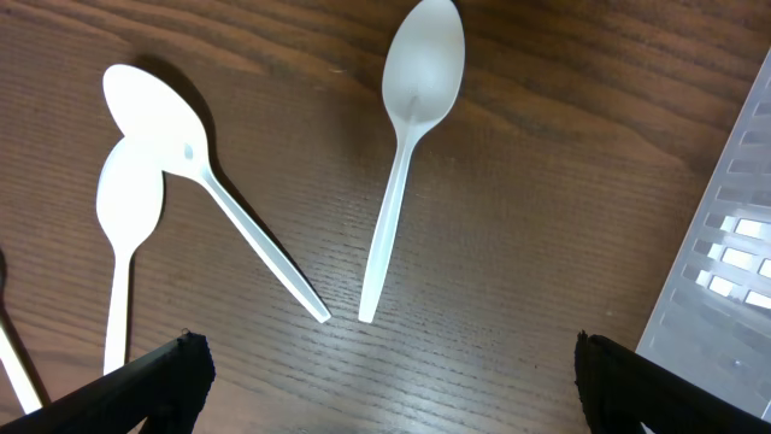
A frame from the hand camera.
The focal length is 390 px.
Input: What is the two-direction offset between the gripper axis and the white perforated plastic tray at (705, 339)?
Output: Shift 14.4 cm right and 5.4 cm down.
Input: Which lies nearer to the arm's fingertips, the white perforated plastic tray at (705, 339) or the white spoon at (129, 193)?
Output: I'd say the white perforated plastic tray.
